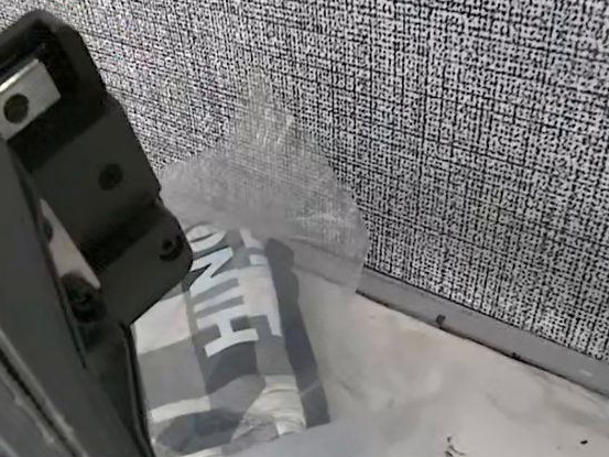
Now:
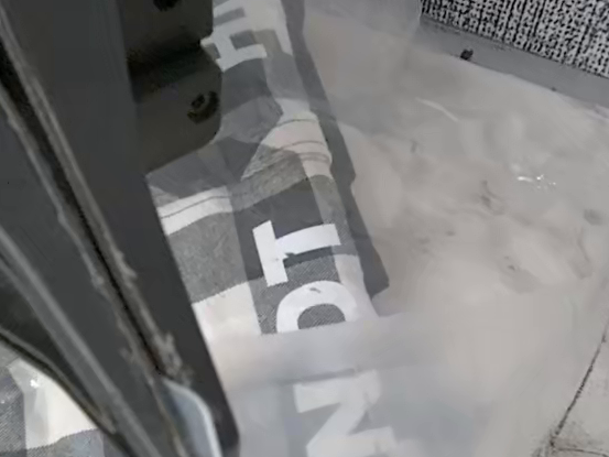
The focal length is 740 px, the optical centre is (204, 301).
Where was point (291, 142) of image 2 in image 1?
[271, 408]
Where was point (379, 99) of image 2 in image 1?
[362, 359]
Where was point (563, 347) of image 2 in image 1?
out of view
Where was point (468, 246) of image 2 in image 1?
out of view
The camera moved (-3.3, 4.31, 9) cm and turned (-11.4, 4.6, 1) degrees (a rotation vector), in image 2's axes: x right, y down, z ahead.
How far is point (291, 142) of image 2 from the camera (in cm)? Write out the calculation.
Same point in image 1: (271, 408)
Lens distortion: small, but non-square pixels can throw off triangulation
Estimated depth ~ 35.3 cm
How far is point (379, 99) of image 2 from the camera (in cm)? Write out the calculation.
Same point in image 1: (362, 359)
Lens distortion: small, but non-square pixels can throw off triangulation
Estimated depth ~ 43.4 cm
